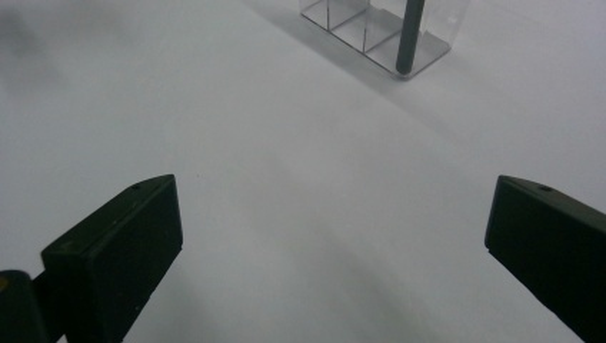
far object the spot at pixel (458, 216) vs the organizer located at (358, 22)	The organizer located at (358, 22)
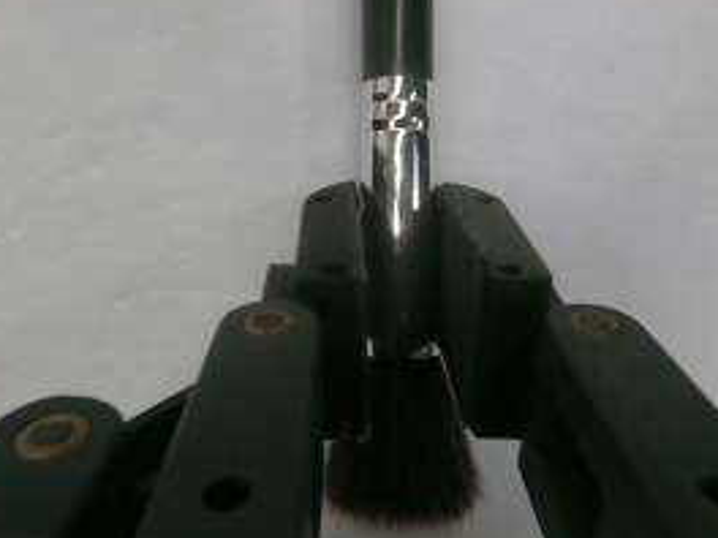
far object the spot at pixel (126, 474) vs the spot at pixel (281, 169)	The spot at pixel (281, 169)
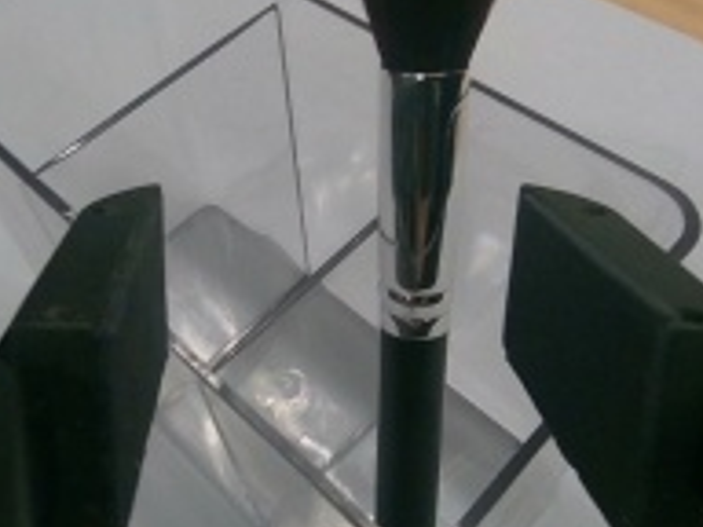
far object the brush located at (419, 236) vs the spot at pixel (287, 331)	The spot at pixel (287, 331)
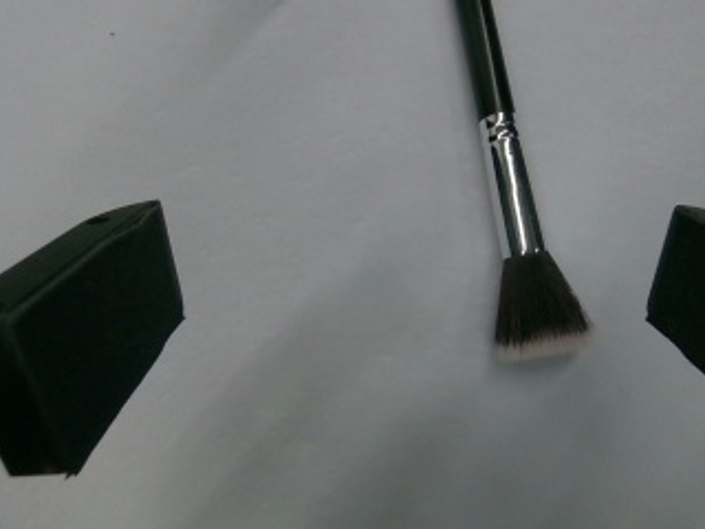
far object the spot at pixel (34, 150) vs the brush located at (521, 232)	The spot at pixel (34, 150)
